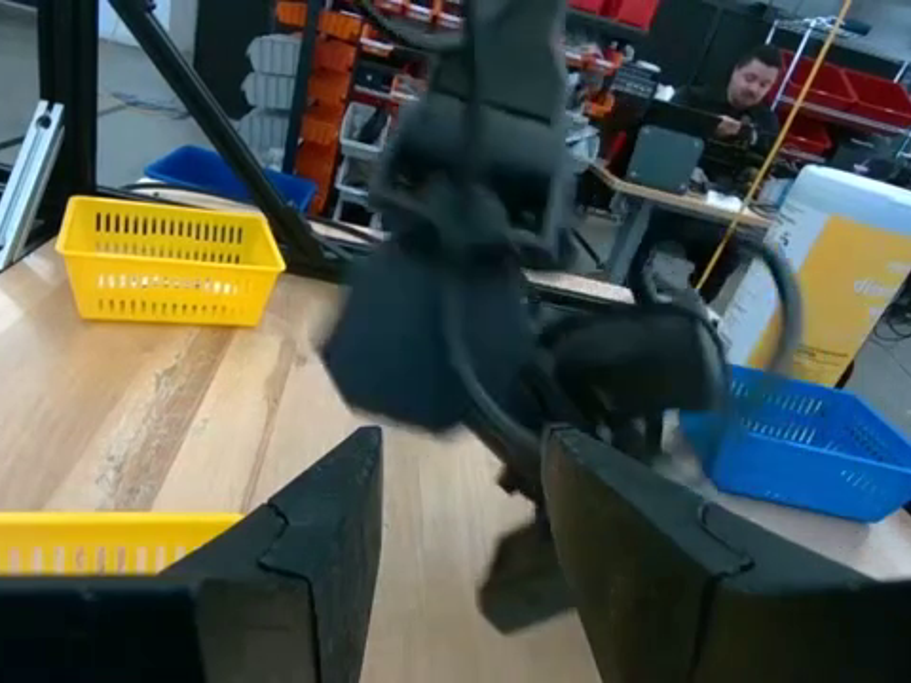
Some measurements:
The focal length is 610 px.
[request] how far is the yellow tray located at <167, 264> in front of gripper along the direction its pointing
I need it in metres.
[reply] 0.323 m.
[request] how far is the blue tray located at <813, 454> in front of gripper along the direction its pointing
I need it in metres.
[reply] 0.259 m.
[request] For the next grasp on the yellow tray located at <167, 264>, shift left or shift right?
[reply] Left.
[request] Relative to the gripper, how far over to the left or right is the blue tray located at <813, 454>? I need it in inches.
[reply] Right 10.4 in.
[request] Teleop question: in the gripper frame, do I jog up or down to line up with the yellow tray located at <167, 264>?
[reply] Down.
